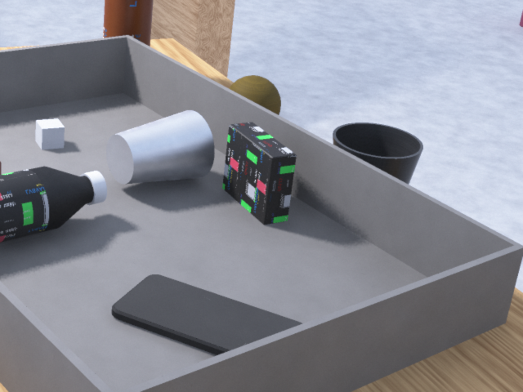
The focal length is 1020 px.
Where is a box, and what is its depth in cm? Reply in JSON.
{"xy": [258, 172], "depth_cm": 97.4}
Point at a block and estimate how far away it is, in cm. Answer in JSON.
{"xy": [50, 134], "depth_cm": 107.6}
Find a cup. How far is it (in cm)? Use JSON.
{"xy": [163, 150], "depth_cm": 99.2}
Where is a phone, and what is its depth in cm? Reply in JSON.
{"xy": [196, 315], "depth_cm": 80.7}
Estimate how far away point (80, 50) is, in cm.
119.5
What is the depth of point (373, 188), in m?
0.954
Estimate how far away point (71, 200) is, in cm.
90.4
